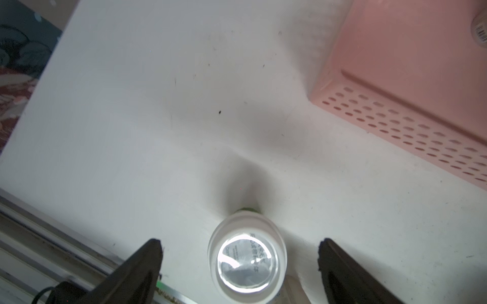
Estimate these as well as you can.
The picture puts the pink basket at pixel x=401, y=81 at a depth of 22.1 cm.
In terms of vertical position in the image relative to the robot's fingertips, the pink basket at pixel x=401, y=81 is further up.
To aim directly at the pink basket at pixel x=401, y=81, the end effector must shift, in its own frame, up.
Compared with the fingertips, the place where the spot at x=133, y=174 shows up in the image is higher.
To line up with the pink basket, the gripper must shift right.
